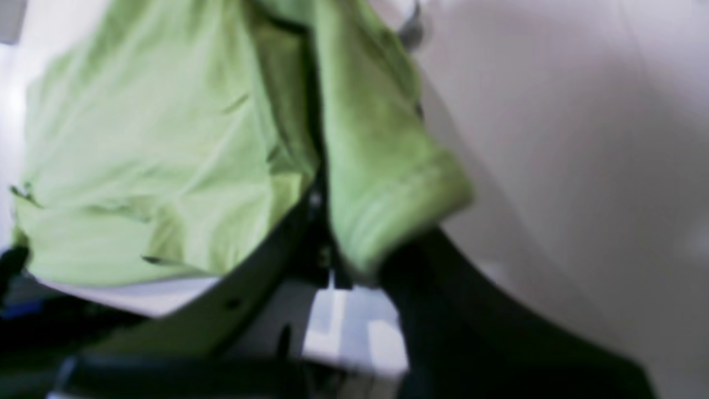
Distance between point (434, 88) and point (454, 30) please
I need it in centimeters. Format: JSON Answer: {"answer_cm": 2.4}
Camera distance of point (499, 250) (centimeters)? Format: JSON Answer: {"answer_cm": 12.0}
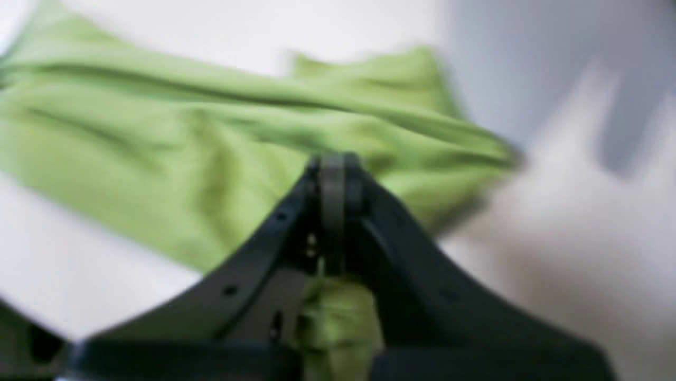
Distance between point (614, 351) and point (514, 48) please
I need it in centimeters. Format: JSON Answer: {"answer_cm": 21.3}
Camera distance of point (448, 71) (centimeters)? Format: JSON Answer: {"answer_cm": 22.5}
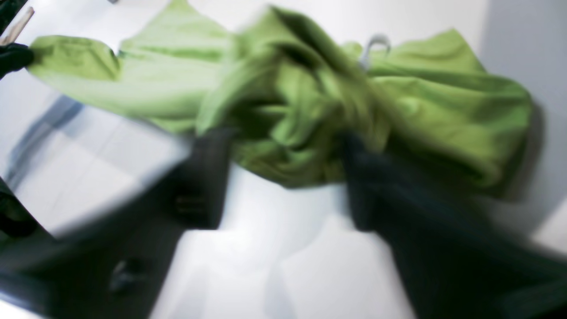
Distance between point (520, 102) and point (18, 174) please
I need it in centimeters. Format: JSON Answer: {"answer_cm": 69.6}
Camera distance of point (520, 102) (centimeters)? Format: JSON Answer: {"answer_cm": 19.4}
